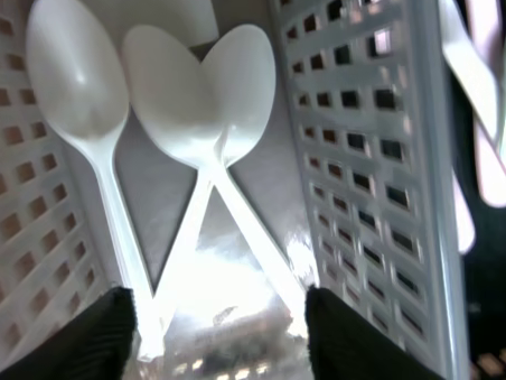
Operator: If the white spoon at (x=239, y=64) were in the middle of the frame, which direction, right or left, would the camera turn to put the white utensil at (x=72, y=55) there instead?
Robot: left
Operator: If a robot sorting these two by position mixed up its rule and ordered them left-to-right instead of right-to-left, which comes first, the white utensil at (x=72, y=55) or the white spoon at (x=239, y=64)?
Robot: the white utensil
